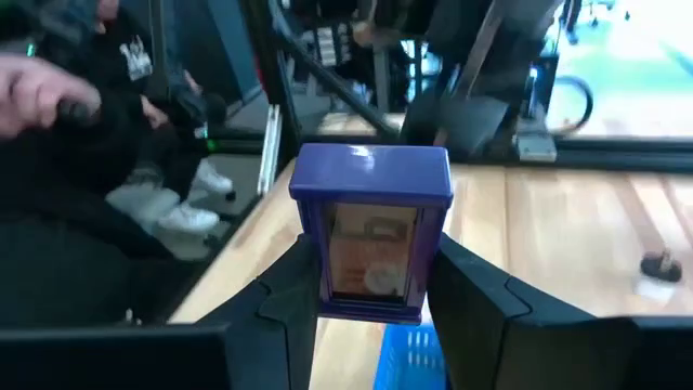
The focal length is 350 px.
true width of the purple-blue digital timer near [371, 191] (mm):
33
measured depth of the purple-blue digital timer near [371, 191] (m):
0.077
